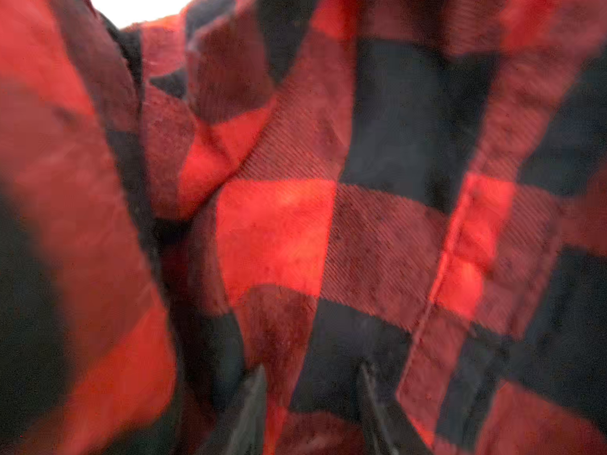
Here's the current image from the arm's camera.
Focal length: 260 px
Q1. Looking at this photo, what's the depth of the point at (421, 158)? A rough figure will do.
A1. 3 inches.

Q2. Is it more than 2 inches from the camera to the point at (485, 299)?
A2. Yes.

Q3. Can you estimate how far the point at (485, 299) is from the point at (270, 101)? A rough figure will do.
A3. 3 inches.

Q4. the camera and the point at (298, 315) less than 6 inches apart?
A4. Yes.

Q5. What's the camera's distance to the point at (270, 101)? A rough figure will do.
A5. 3 inches.

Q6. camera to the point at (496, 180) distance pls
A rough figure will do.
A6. 3 inches.

